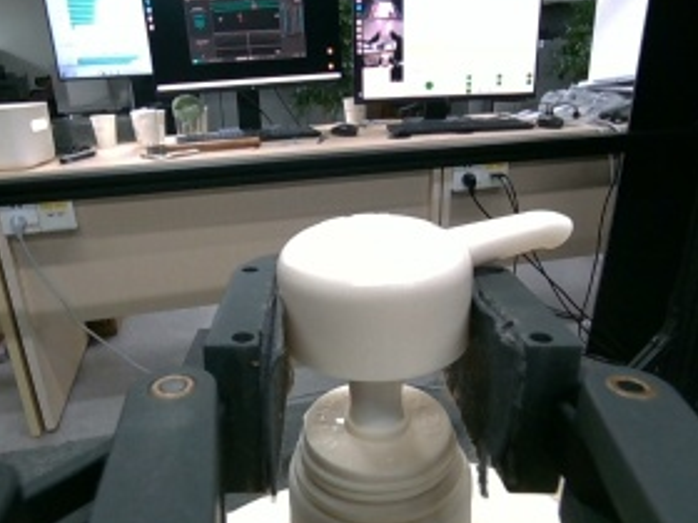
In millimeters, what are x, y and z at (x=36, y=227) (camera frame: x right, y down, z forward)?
(-766, -82, 1283)

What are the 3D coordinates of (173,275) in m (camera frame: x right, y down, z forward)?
(-0.471, 0.037, 1.425)

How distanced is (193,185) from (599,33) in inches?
85.15

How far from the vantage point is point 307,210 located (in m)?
1.46

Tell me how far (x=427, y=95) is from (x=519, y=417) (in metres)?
1.72

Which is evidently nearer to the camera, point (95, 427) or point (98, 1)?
point (95, 427)

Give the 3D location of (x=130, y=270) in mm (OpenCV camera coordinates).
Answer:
(-573, 23, 1392)

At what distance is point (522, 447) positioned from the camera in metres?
0.08

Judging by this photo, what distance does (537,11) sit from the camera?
1.67 meters

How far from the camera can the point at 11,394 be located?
166.7cm

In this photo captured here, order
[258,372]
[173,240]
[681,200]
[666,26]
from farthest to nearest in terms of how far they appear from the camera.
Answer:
1. [173,240]
2. [681,200]
3. [666,26]
4. [258,372]

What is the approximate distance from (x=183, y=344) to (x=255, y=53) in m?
1.05

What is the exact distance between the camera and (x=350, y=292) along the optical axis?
0.274 feet

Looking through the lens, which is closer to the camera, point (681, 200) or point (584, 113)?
point (681, 200)

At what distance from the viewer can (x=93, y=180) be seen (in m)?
0.85

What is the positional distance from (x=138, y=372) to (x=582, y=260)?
1497 mm

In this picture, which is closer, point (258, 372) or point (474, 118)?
point (258, 372)

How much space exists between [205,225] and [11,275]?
1.618ft

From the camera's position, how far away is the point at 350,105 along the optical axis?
1731mm

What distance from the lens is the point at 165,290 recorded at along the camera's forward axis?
143.5cm

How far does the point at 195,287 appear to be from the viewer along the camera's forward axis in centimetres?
145.1

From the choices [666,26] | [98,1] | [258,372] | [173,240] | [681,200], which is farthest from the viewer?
[98,1]

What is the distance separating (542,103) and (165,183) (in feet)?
4.42
